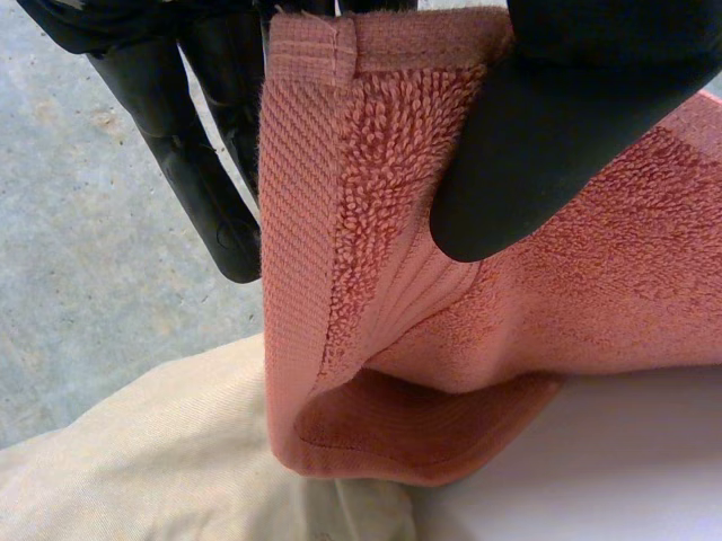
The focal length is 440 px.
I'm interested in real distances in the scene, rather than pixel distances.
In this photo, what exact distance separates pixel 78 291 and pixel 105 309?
4.1 cm

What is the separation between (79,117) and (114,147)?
5.9 cm

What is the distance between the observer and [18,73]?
0.572m

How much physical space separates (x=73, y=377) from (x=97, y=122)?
33.8 centimetres

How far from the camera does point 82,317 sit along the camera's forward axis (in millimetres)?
569

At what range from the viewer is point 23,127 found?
1.868 ft

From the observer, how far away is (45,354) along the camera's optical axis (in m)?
0.561

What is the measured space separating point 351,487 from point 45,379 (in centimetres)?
52.3

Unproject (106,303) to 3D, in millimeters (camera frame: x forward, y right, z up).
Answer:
(574, -333, -39)

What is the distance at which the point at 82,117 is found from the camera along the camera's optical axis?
1.931ft

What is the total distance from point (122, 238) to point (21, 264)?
125mm

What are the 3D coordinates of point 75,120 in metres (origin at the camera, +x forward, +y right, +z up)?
(0.587, -0.384, 0.207)

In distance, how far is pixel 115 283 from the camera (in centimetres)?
57.6

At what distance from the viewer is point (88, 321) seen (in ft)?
1.869

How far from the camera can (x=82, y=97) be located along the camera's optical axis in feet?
1.933

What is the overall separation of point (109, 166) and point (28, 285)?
185 millimetres

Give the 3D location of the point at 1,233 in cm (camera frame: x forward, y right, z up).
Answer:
(56.1, -46.1, 5.2)

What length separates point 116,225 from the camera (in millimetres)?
580
